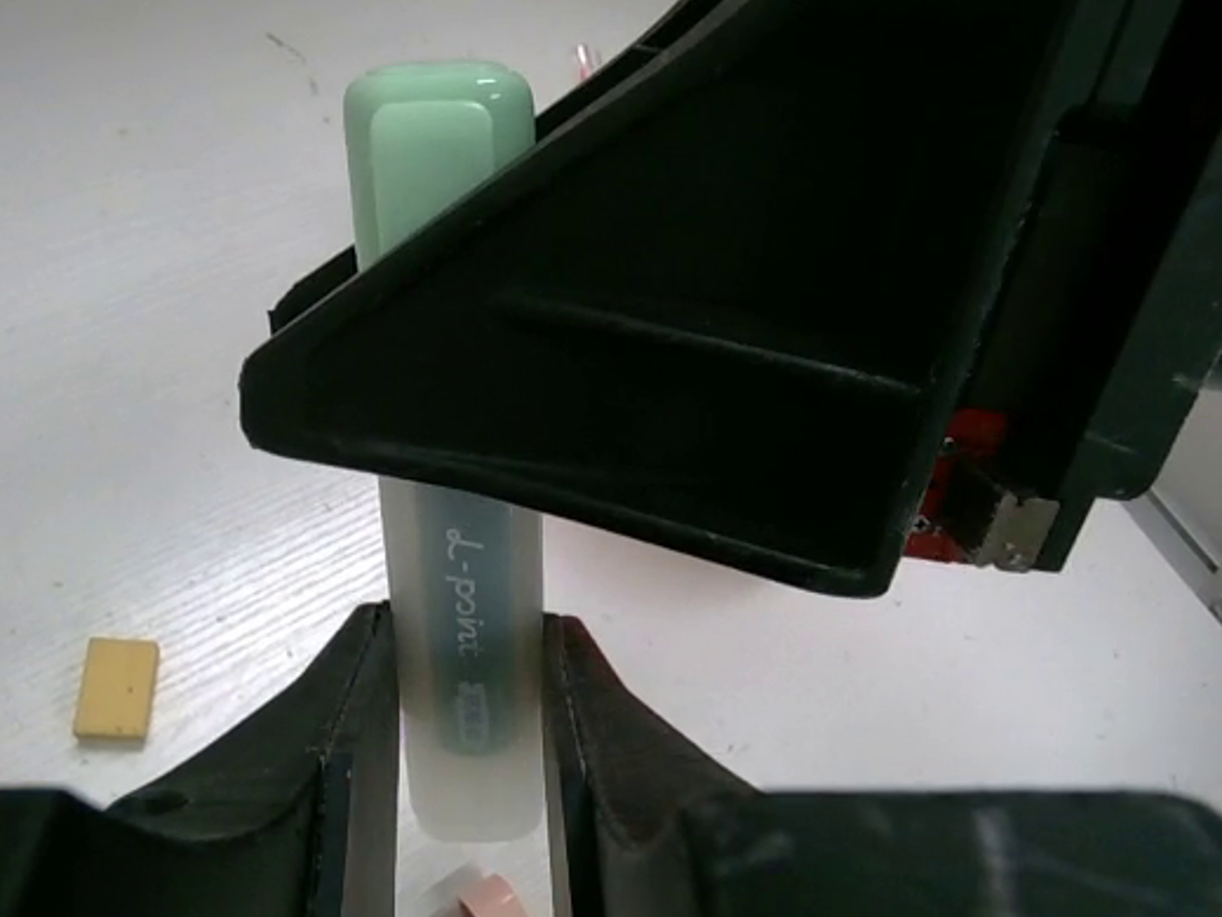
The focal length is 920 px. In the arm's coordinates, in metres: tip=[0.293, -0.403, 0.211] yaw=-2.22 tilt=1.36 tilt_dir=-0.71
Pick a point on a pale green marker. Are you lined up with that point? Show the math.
Pale green marker: pixel (454, 661)
Spot straight below the gripper: (482, 630)
Gap right in the picture ~ -0.006 m
Gap up in the picture ~ -0.007 m
Picture right, in the arm's axes = (cos(yaw), sin(yaw)) = (cos(-2.22), sin(-2.22)) = (-0.605, -0.797)
Picture up, in the arm's axes = (-sin(yaw), cos(yaw)) = (0.797, -0.605)
Move = gap right * picture right + gap up * picture up = -0.006 * (-0.605, -0.797) + (-0.007) * (0.797, -0.605) = (-0.002, 0.009) m
Target = tip + move = (0.293, -0.403) + (-0.002, 0.009) = (0.291, -0.394) m
Length of the move = sqrt((-0.002)**2 + 0.009**2) = 0.009 m
Lined up (within 0.02 m)? 0.009 < 0.02, so yes
